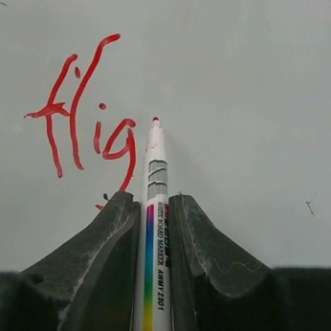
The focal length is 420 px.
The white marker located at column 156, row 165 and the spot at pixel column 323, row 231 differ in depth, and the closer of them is the white marker located at column 156, row 165.
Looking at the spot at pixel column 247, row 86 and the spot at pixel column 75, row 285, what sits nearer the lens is the spot at pixel column 75, row 285.
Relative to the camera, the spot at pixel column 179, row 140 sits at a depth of 227mm.
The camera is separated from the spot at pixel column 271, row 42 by 201mm.
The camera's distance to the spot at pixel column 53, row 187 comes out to 243mm.
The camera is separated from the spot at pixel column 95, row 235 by 100mm.
